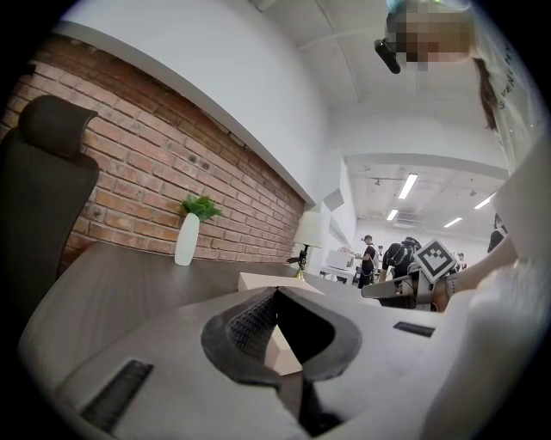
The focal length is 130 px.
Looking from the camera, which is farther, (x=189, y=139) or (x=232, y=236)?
(x=232, y=236)

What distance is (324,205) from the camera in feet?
4.60

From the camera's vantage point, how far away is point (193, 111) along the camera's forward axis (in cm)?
45.4

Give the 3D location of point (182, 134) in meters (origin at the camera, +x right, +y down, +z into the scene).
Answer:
(-0.424, -0.389, 0.452)

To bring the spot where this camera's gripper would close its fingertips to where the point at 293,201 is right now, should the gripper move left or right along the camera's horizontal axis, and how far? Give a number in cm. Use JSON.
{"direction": "right", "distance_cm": 15.3}

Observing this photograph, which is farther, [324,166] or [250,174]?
[324,166]

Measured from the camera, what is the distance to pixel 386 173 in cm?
258.2

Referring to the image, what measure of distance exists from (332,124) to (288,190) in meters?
1.45

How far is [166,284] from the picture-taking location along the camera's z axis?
26.6cm

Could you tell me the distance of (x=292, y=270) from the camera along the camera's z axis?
0.97 metres

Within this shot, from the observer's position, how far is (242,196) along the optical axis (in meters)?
0.77

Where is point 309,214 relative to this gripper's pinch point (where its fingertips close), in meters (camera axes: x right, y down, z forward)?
(0.162, -0.082, 0.545)

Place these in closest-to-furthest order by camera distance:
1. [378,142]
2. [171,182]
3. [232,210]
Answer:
1. [171,182]
2. [232,210]
3. [378,142]

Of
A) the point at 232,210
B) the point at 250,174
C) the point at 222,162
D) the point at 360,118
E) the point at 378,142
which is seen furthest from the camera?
the point at 360,118

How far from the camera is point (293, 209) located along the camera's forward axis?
4.118ft

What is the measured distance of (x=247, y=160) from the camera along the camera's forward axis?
0.77 meters

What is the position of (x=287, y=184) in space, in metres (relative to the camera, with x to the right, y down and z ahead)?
(0.103, -0.321, 1.142)

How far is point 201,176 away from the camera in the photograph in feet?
1.85

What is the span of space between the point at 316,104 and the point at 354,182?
2.85 metres

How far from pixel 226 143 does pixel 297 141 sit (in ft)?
1.94

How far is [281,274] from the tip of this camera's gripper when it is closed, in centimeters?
71.3

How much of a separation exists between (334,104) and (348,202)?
86.88 inches

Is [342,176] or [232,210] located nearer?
[232,210]

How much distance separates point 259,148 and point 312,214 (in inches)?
19.15

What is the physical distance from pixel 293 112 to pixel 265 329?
49.75 inches

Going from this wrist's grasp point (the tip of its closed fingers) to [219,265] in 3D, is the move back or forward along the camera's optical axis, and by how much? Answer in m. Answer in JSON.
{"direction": "forward", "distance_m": 0.478}

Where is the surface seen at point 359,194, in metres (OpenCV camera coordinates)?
(2.833, -0.866, 3.968)
